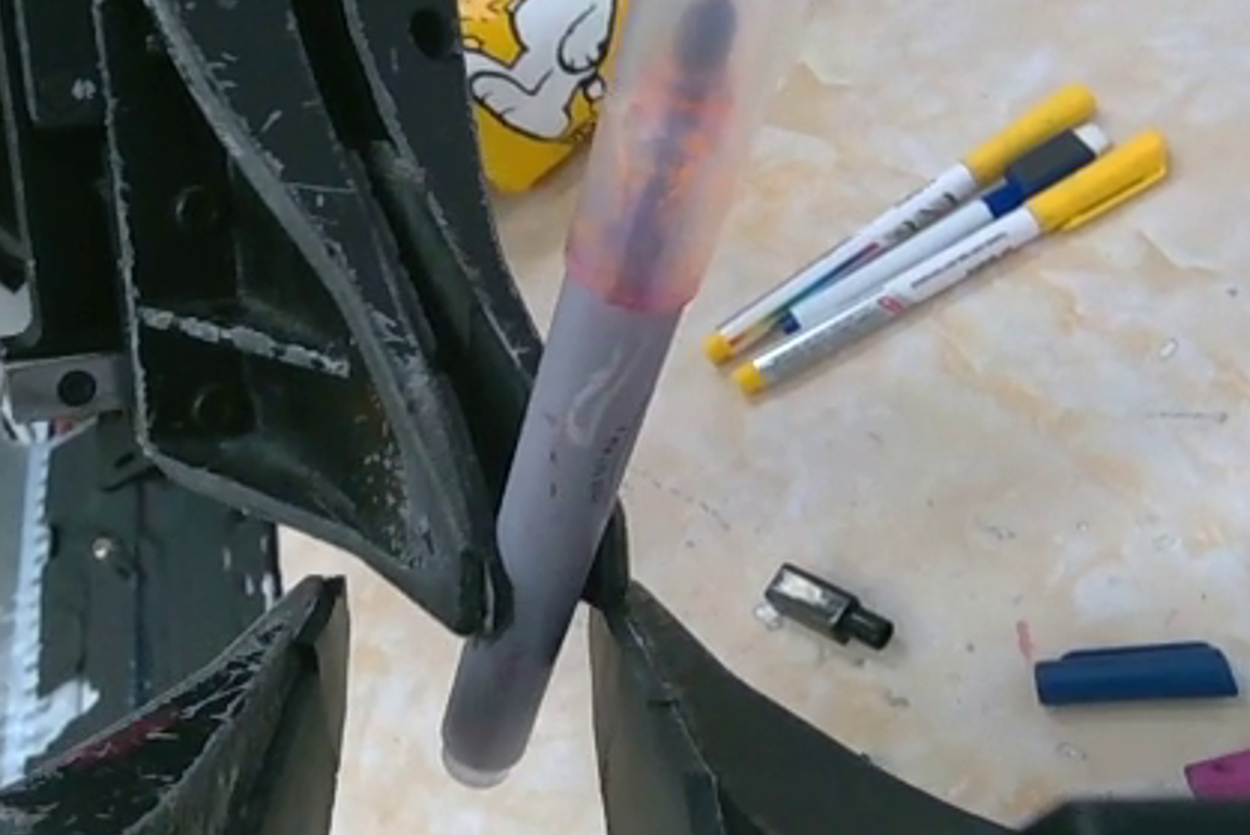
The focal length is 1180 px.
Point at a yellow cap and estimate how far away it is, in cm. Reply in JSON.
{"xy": [1131, 169], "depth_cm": 33.9}
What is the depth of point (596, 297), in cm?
10.1
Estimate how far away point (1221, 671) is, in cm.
26.2
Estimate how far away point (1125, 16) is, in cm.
37.8
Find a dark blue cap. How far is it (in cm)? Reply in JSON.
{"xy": [1191, 668], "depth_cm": 26.5}
